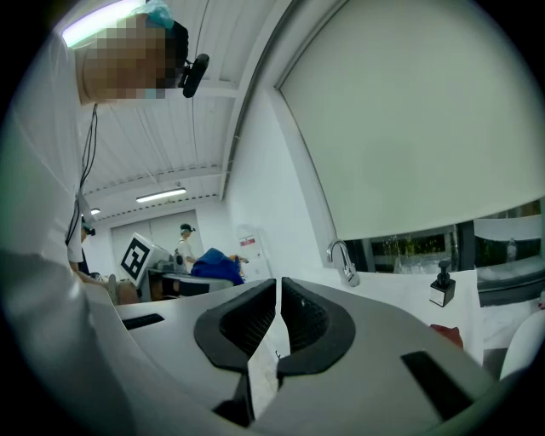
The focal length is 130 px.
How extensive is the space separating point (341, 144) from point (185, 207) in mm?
4920

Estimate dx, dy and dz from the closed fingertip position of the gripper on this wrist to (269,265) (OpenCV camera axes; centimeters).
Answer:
(-8.2, 60.4, 154.5)

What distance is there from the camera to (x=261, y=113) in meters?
1.13

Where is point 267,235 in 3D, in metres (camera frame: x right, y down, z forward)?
(-0.100, 0.234, 1.522)

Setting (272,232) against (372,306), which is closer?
(372,306)

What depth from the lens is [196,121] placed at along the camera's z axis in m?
1.48

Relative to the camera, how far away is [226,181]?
352.2 cm

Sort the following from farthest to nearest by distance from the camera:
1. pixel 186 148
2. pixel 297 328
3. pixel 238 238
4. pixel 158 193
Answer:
pixel 158 193, pixel 186 148, pixel 238 238, pixel 297 328

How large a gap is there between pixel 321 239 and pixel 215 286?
31.06 inches

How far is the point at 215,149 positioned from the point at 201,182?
58.69 inches

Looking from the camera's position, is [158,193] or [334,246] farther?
[158,193]

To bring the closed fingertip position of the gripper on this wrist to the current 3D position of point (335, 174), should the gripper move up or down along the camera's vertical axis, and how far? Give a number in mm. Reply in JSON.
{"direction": "up", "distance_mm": 321}

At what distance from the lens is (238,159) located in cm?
208.9

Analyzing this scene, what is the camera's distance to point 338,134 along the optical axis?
692mm

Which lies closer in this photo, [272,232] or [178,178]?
[272,232]

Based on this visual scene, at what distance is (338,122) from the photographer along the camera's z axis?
2.180 ft

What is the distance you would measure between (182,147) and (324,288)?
9.168 feet

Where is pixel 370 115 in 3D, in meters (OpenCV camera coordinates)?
(0.499, -0.531, 0.486)

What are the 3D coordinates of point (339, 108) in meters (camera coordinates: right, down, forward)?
(0.396, -0.676, 0.626)

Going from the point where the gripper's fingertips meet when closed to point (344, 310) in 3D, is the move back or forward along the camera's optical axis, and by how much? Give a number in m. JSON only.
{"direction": "back", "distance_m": 0.050}

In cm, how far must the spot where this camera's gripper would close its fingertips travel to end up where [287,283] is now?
2.1

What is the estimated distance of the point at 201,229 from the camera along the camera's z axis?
4.07 m

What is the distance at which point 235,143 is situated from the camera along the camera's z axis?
215.8cm

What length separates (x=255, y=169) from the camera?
60.44 inches

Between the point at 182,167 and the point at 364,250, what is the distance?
3.50 m

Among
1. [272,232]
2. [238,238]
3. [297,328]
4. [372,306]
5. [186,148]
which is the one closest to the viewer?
[372,306]

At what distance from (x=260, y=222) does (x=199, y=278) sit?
4.963 ft
